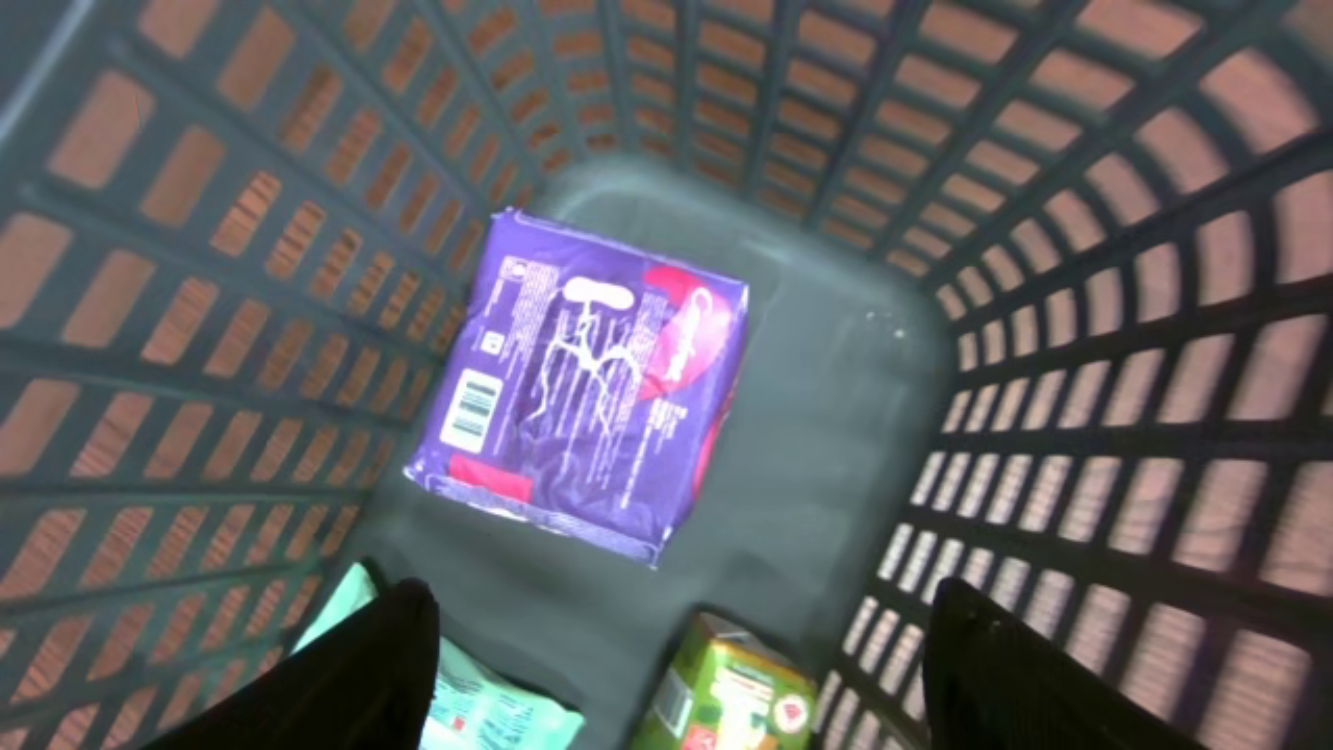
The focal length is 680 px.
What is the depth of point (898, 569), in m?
0.288
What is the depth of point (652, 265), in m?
0.289
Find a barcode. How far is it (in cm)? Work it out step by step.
Pixel: (473, 403)
Edge pixels: (459, 446), (483, 373)
Span in pixels = √((483 − 459)² + (446 − 373)²) = 77 px
Actual span ≈ 3.2 cm
Distance = focal length × actual span / span in pixels = 680 × 3.2 / 77 = 28.3 cm
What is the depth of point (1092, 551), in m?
0.180
